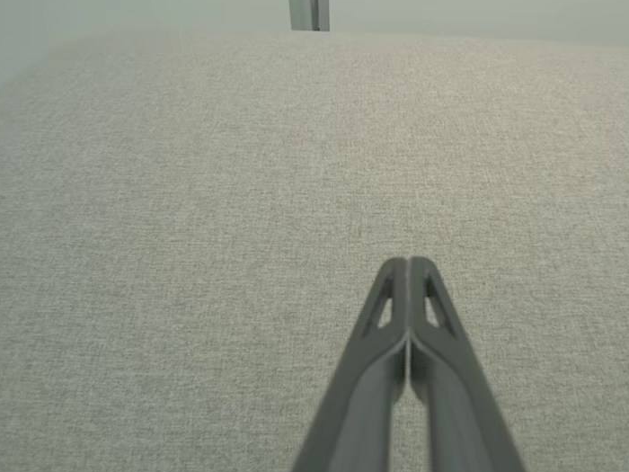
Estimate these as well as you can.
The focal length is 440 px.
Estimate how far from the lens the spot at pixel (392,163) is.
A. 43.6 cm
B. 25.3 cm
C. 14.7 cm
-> B. 25.3 cm
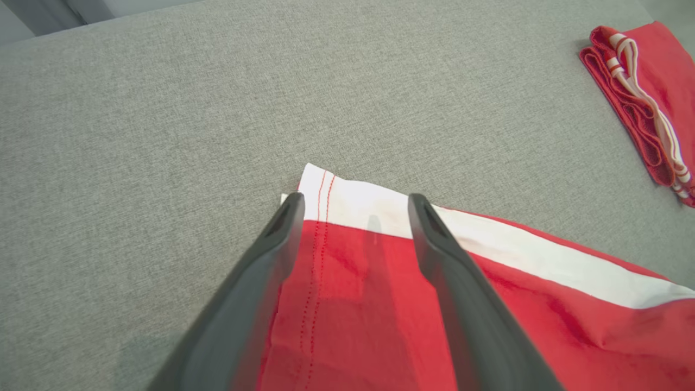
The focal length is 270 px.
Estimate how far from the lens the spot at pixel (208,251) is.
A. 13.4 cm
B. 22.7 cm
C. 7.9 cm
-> A. 13.4 cm
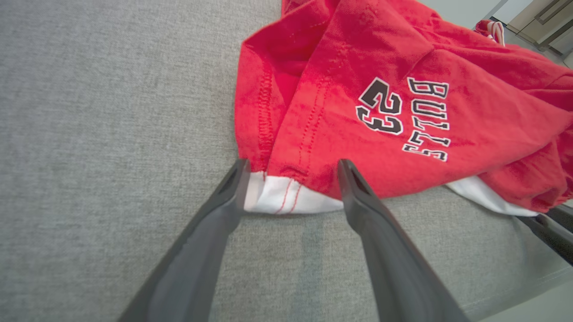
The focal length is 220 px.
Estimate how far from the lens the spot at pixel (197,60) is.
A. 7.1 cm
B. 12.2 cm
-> B. 12.2 cm
